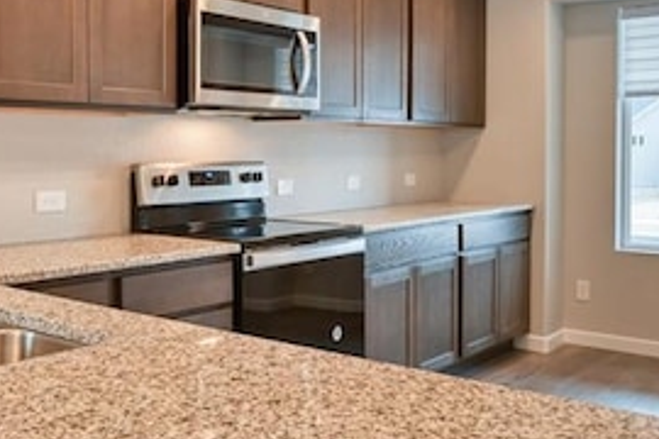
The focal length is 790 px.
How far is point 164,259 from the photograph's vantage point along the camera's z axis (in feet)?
8.42

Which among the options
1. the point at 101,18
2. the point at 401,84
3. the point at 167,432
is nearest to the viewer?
the point at 167,432

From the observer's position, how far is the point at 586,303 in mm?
5014

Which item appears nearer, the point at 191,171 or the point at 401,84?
the point at 191,171

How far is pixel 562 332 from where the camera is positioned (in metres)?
5.06

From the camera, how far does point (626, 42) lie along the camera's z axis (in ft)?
15.6

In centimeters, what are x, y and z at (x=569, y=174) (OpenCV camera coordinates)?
(147, -29, 498)

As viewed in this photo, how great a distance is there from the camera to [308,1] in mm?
3564

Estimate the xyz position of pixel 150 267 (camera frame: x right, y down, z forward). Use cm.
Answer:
(-58, 15, 253)

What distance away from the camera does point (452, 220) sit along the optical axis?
13.6ft

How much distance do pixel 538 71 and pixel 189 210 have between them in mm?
2470

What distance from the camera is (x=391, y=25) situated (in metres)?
4.11

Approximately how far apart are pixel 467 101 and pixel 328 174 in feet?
3.54

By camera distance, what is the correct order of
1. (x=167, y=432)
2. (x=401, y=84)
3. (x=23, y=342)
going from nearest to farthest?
(x=167, y=432) → (x=23, y=342) → (x=401, y=84)

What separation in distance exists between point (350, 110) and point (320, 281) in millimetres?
1011

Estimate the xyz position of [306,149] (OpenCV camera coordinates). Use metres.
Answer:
(-0.13, -0.37, 4.13)

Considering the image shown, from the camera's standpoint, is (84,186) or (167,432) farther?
(84,186)

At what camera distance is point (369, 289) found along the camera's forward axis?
3.58 meters

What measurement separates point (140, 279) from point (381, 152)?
2.46m

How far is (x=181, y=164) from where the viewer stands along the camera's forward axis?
10.9 feet

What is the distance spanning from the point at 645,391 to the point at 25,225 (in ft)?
10.2

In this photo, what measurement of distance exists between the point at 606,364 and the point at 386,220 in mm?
1722

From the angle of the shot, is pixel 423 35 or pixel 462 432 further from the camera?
pixel 423 35
